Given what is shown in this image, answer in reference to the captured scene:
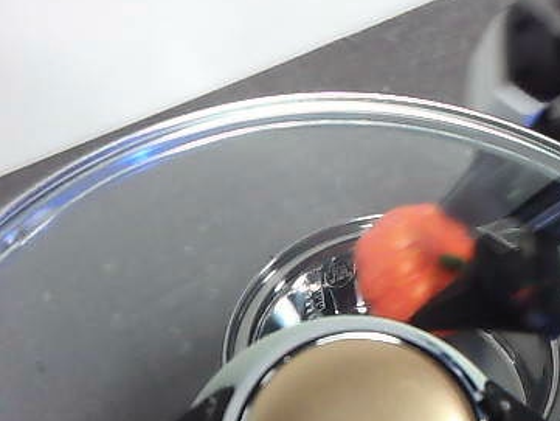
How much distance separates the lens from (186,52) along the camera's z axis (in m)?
0.854

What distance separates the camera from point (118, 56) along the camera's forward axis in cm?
81.6

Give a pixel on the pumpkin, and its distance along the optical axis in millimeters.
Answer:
[411,260], 223 millimeters

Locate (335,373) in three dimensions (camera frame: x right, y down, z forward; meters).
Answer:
(0.009, 0.025, 0.107)

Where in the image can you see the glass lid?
(84, 313)

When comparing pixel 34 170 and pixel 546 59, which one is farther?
pixel 34 170

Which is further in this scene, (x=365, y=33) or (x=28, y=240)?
(x=365, y=33)

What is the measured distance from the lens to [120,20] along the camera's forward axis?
0.793 meters

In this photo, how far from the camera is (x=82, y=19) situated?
771 mm

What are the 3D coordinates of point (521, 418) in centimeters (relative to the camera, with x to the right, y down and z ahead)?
(3.8, 3.3, 10.7)

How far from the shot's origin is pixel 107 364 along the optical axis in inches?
17.40

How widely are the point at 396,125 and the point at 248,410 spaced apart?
4.84 inches

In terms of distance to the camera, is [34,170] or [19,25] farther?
[34,170]

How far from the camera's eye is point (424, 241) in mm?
225

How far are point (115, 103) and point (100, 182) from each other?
0.666m

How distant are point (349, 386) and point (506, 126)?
0.418 feet

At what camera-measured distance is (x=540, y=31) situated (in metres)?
0.295

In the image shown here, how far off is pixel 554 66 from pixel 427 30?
29.81 inches

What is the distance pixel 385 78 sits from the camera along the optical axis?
3.075 feet
